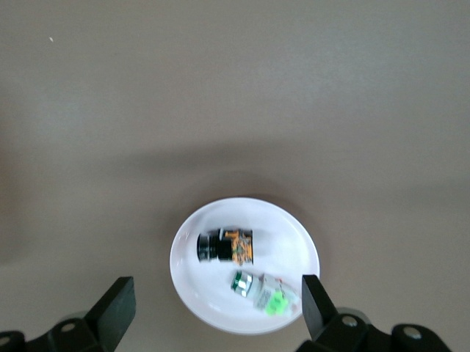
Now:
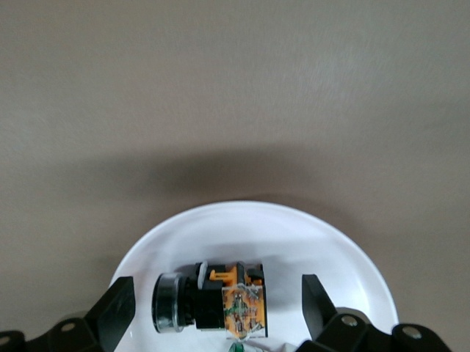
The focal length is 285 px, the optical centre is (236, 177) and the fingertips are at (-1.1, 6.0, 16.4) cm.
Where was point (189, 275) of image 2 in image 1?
[214, 234]
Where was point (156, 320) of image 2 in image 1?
[199, 255]
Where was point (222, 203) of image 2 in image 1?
[232, 198]
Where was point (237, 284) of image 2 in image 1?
[238, 238]
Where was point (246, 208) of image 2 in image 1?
[244, 201]
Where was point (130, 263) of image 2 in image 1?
[183, 229]
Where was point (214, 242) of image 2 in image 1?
[227, 217]
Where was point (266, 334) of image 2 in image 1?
[252, 263]
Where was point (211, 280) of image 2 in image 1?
[225, 236]
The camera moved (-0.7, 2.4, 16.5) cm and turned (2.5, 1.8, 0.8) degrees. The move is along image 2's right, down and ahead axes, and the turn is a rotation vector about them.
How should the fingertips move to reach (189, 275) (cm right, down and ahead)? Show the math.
Match in image 1: (214, 234)
Lens distortion: small
Corrected for the turn = (214, 234) rotated by (-2.5, -1.8, -0.8) degrees = (206, 248)
Parallax in y = 248 − 275 = -27 px
Pixels from centre = 248 − 177 = 71 px
Depth = (focal length × move down − pixels from centre × move ahead) ÷ parallax = (285 × 2.4 − 71 × 16.5) ÷ (-27) = (684 − 1171.5) ÷ (-27) = -487.5 ÷ (-27) = 18.1 cm
Right of the camera = (x − centre x) × depth ÷ focal length = (189 − 236) × 18.1 ÷ 285 = -3.0 cm
Down from the camera = (y − centre y) × depth ÷ focal length = (275 − 177) × 18.1 ÷ 285 = 6.2 cm
Offset = (right, down, depth) − fingertips = (-3.0, 6.2, 18.1) − (-1.1, 6.0, 16.4) = (-1.9, 0.2, 1.7) cm
Between the fingers? no
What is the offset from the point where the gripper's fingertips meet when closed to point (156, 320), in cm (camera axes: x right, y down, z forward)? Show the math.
Match in image 1: (199, 255)
Lens distortion: small
Corrected for the turn = (199, 255) rotated by (-2.5, -1.8, -0.8) degrees = (191, 270)
Parallax in y = 270 − 320 = -50 px
Pixels from centre = 270 − 177 = 93 px
Depth = (focal length × move down − pixels from centre × move ahead) ÷ parallax = (285 × 2.4 − 93 × 16.5) ÷ (-50) = (684 − 1534.5) ÷ (-50) = -850.5 ÷ (-50) = 17.0 cm
Right of the camera = (x − centre x) × depth ÷ focal length = (156 − 236) × 17.0 ÷ 285 = -4.8 cm
Down from the camera = (y − centre y) × depth ÷ focal length = (320 − 177) × 17.0 ÷ 285 = 8.5 cm
Offset = (right, down, depth) − fingertips = (-4.8, 8.5, 17.0) − (-1.1, 6.0, 16.4) = (-3.7, 2.5, 0.6) cm
Between the fingers? no
